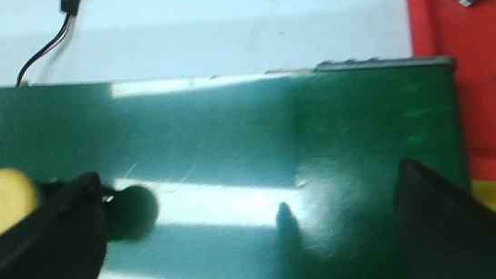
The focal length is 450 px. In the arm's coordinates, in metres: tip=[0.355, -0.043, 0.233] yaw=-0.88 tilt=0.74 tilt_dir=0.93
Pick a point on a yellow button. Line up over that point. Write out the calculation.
Yellow button: pixel (5, 196)
Where the gripper would land: (312, 226)
Error right in the picture ≈ -0.152 m
Error up in the picture ≈ 0.018 m
Picture right, in the arm's axes = (cos(yaw), sin(yaw)) = (cos(-0.88), sin(-0.88)) = (0.637, -0.771)
Picture up, in the arm's axes = (-sin(yaw), cos(yaw)) = (0.771, 0.637)
Move = error right * picture right + error up * picture up = -0.152 * (0.637, -0.771) + 0.018 * (0.771, 0.637) = (-0.083, 0.129) m
New position = tip + move = (0.355, -0.043) + (-0.083, 0.129) = (0.272, 0.086) m
Length of the move = sqrt((-0.083)^2 + 0.129^2) = 0.153 m
Lined up already (within 0.02 m)? 0.153 >= 0.02, so no
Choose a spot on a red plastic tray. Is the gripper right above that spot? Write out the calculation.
Red plastic tray: pixel (482, 34)
Where the gripper would land: (312, 226)
Error right in the picture ≈ 0.125 m
Error up in the picture ≈ 0.131 m
Picture right, in the arm's axes = (cos(yaw), sin(yaw)) = (cos(-0.88), sin(-0.88)) = (0.637, -0.771)
Picture up, in the arm's axes = (-sin(yaw), cos(yaw)) = (0.771, 0.637)
Move = error right * picture right + error up * picture up = 0.125 * (0.637, -0.771) + 0.131 * (0.771, 0.637) = (0.181, -0.013) m
New position = tip + move = (0.355, -0.043) + (0.181, -0.013) = (0.536, -0.056) m
Length of the move = sqrt(0.181^2 + (-0.013)^2) = 0.181 m
Lined up (within 0.02 m)? 0.181 >= 0.02, so no
